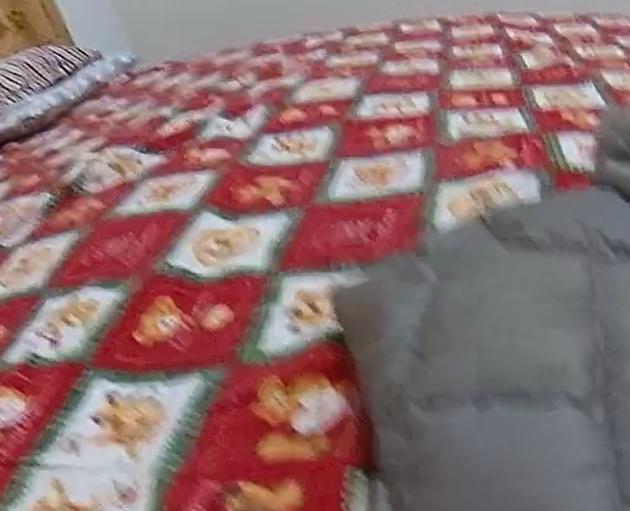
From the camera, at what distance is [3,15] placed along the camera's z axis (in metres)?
1.482

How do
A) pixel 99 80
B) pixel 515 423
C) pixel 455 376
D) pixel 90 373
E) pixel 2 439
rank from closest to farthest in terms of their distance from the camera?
pixel 515 423
pixel 455 376
pixel 2 439
pixel 90 373
pixel 99 80

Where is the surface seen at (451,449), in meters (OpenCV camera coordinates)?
(0.044, 0.059, 0.181)

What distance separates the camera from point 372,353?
24.3cm

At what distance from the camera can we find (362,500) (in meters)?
0.224

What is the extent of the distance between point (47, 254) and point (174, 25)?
196.4 cm

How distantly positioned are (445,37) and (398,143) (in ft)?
1.754

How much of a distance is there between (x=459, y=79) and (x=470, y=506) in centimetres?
63.4

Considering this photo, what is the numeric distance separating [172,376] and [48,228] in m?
0.306

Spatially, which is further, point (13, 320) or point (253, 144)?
point (253, 144)

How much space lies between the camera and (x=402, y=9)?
2027mm

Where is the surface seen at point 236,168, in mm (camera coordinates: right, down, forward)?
(-73, -85, 575)

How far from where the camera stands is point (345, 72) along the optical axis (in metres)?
0.825

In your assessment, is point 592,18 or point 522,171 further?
point 592,18

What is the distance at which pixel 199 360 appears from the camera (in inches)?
13.08

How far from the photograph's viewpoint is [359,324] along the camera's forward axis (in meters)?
0.269

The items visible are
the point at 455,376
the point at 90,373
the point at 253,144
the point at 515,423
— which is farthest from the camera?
the point at 253,144

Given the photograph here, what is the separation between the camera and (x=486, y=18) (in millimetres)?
1100

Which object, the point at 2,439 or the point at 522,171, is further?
the point at 522,171

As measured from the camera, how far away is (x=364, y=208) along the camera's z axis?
0.453 meters

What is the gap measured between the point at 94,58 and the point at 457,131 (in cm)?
113.2

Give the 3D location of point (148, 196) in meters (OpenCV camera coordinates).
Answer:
(-0.151, -0.059, 0.549)

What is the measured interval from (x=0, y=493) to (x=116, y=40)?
2.244 m
